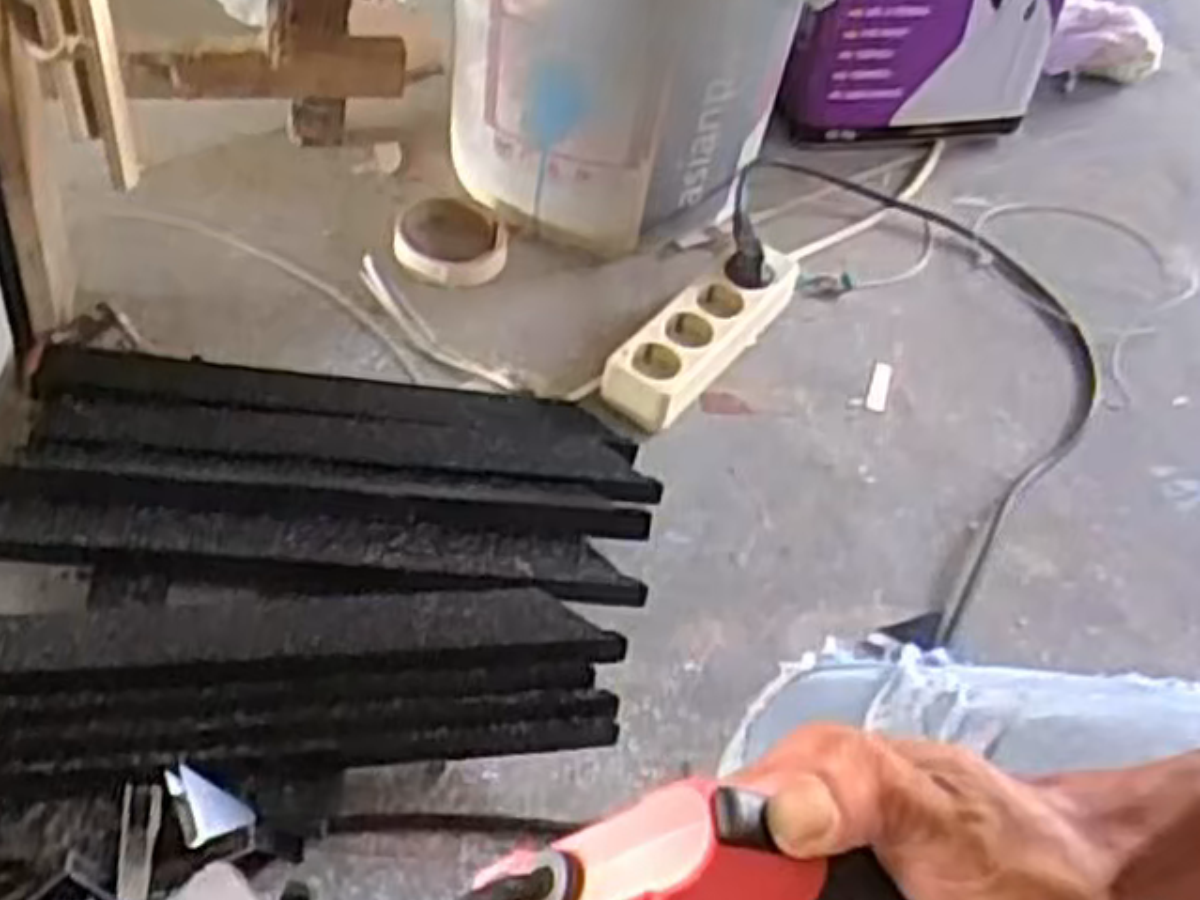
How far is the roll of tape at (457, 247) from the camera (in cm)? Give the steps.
Opposite edges: (391, 244), (508, 243)
Actual size ≈ 9.7 cm
Apparent size = √((508 - 391)² + (244 - 243)²) = 117 px
Focal length ≈ 1330 px
Depth = focal length · actual size / apparent size = 1330 · 9.7 / 117 = 110.3 cm
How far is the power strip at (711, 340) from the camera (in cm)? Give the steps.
Opposite edges: (618, 415), (781, 252)
Actual size ≈ 17.8 cm
Apparent size = √((781 - 618)² + (415 - 252)²) = 231 px
Depth = focal length · actual size / apparent size = 1330 · 17.8 / 231 = 102.5 cm
